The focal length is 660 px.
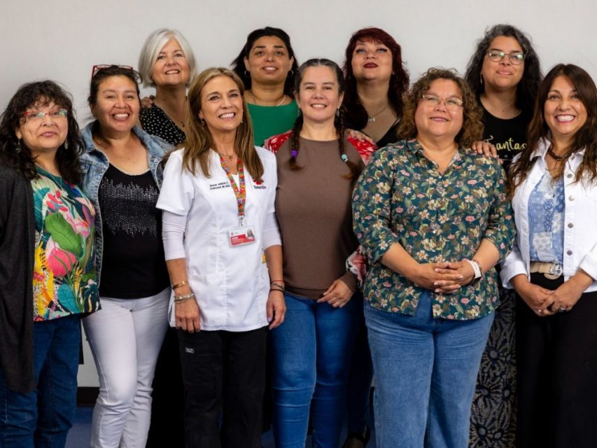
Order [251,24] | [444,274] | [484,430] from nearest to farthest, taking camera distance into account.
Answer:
[444,274], [484,430], [251,24]

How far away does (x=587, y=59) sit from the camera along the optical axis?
3.71 m

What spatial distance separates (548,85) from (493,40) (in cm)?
42

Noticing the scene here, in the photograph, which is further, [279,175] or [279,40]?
[279,40]

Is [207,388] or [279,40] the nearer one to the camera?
[207,388]

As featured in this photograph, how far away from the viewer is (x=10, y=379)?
225cm

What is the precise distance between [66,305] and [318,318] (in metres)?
0.96

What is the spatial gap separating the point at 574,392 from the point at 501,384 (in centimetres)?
37

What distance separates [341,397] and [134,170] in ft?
4.12

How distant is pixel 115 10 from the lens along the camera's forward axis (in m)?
3.70

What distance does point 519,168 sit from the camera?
2.64m

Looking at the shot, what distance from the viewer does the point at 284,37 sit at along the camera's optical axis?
10.6ft

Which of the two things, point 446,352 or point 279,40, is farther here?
point 279,40

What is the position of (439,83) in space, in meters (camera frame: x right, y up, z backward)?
(0.53, 0.53, -2.48)

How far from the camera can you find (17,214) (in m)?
2.24

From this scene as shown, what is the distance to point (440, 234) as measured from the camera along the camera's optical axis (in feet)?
7.74

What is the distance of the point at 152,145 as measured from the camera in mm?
2668

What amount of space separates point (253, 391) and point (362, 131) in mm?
1253

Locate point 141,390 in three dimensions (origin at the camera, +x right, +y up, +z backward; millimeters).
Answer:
(-635, -671, -2677)

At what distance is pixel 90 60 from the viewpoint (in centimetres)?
373

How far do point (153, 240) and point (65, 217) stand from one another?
343 millimetres

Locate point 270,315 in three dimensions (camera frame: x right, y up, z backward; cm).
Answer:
(-11, -36, -258)

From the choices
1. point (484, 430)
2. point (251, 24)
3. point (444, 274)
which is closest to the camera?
point (444, 274)
